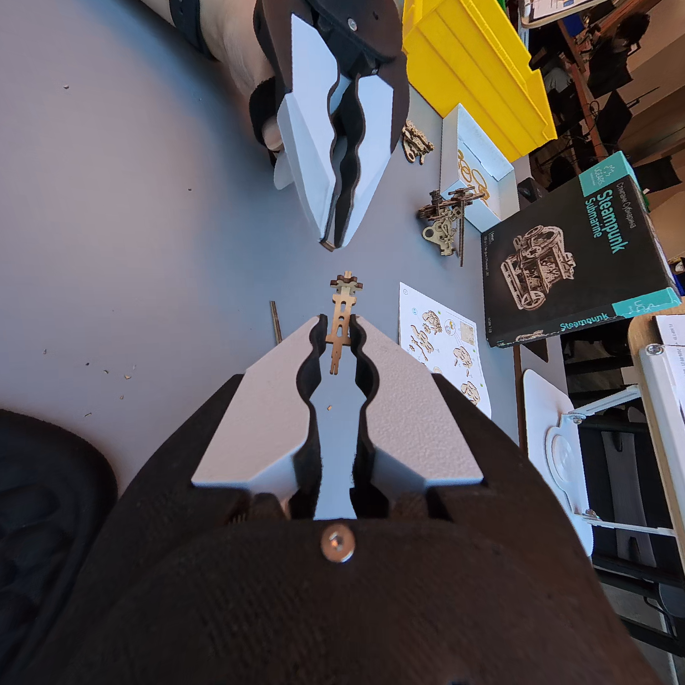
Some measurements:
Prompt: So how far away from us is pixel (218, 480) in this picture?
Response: 6.4 cm, roughly.

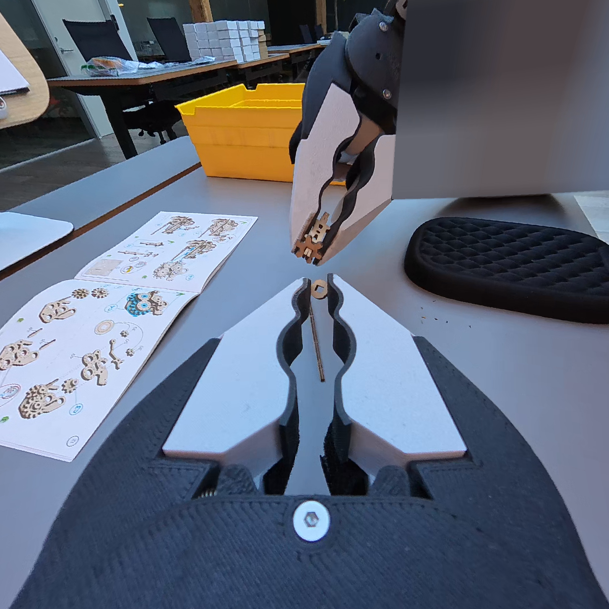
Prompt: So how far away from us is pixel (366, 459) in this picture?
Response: 6.9 cm, roughly.

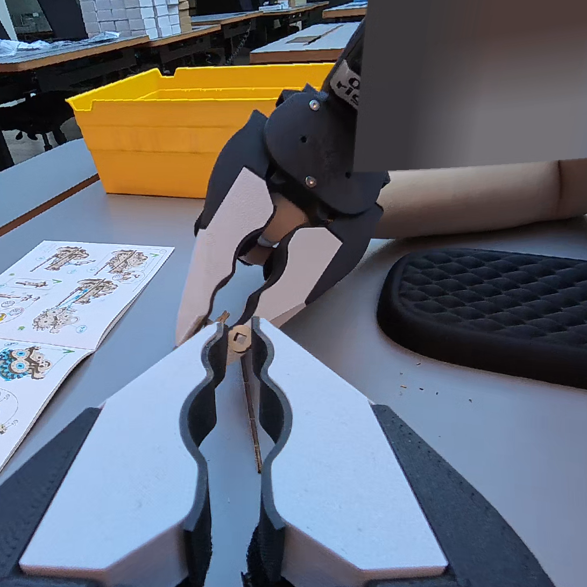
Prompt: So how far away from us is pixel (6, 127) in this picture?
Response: 253.5 cm, roughly.

